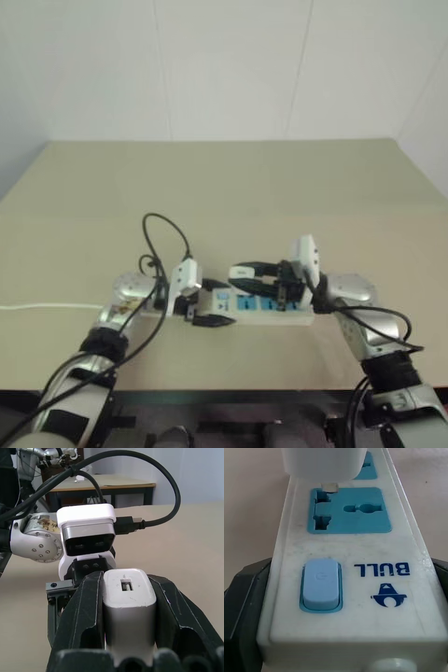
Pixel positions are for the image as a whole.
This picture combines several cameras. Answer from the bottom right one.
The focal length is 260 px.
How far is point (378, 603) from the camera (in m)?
0.08
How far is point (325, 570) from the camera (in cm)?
8.5
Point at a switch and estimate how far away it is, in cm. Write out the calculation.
Position in the image: (321, 585)
Opposite edges: (301, 585), (341, 585)
Span in pixels = 341 - 301 = 40 px
Actual span ≈ 1.3 cm
Distance from the camera = focal length * actual span / span in pixels = 260 * 1.3 / 40 = 8.4 cm
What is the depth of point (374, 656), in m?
0.07
